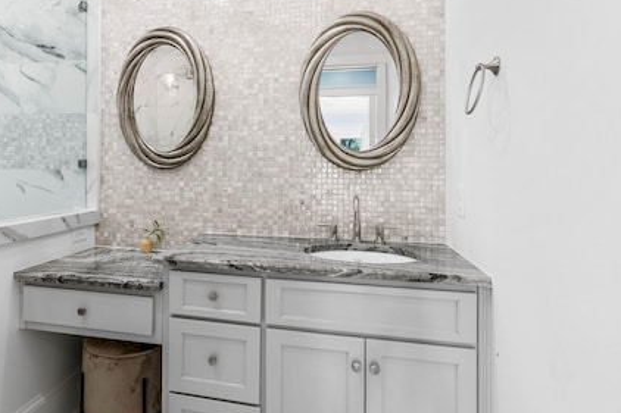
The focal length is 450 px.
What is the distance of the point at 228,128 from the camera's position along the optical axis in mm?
2210

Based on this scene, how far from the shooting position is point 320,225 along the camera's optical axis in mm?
2191

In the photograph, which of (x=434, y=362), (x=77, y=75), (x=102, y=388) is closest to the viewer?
(x=434, y=362)

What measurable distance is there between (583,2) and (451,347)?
42.1 inches

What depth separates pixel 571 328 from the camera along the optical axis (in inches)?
37.1

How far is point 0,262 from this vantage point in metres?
1.66

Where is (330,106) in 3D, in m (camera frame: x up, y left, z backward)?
(0.47, -0.09, -2.13)

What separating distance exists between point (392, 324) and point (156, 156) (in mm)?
1402

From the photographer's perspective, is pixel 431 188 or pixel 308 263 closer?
pixel 308 263

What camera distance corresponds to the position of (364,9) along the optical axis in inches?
82.2

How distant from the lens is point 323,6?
211 centimetres

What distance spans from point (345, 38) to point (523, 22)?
1.06m

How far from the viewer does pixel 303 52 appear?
2.13m

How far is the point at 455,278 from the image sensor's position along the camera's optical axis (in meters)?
1.52

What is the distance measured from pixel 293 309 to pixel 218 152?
968 millimetres

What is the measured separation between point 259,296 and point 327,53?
1.17 metres

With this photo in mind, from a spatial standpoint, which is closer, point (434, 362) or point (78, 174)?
point (434, 362)

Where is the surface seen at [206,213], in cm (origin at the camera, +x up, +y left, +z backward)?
(-4, 53, -225)

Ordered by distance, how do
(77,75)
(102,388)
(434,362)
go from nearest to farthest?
(434,362)
(102,388)
(77,75)

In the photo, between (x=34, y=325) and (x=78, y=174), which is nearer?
(x=34, y=325)

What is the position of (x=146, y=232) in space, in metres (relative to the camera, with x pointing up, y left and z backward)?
(-0.14, 0.86, -2.29)

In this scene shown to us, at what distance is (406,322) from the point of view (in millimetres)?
1561

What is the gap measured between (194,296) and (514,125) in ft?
3.83
